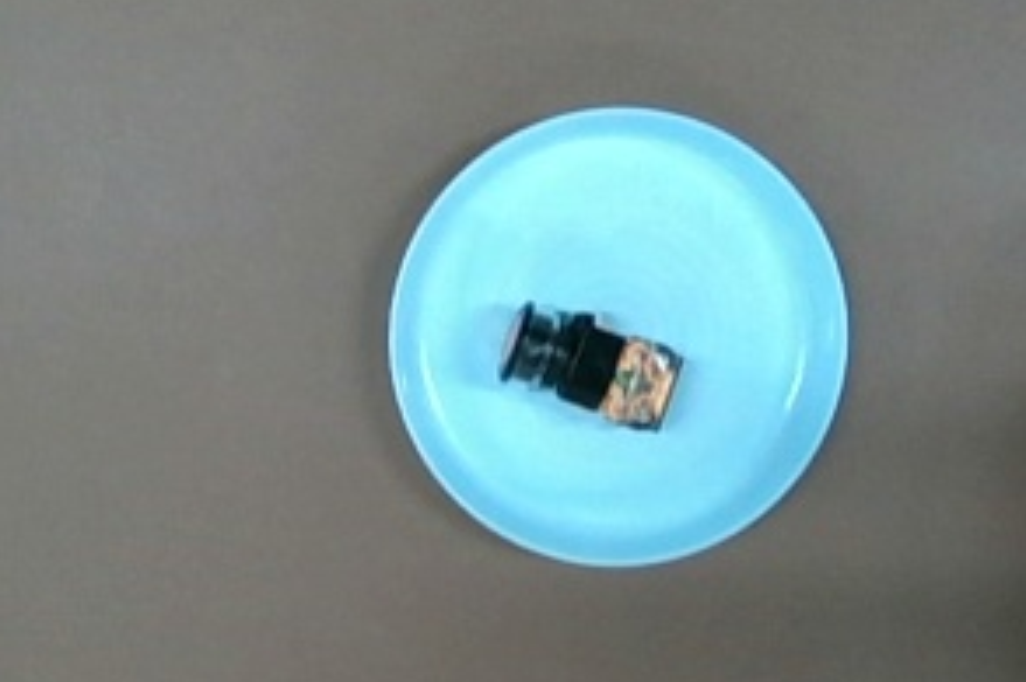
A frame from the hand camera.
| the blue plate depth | 556 mm |
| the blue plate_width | 185 mm |
